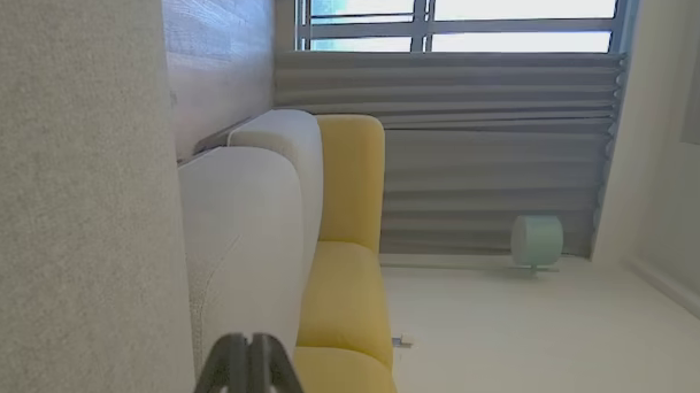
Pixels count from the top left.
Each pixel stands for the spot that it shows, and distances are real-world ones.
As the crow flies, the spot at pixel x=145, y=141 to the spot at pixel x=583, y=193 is 3.92m.
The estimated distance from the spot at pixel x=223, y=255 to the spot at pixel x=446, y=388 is 1.66m.
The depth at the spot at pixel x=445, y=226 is 3.91m.
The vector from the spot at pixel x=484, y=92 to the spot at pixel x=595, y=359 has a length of 1.85m.
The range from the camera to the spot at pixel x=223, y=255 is 0.71m.
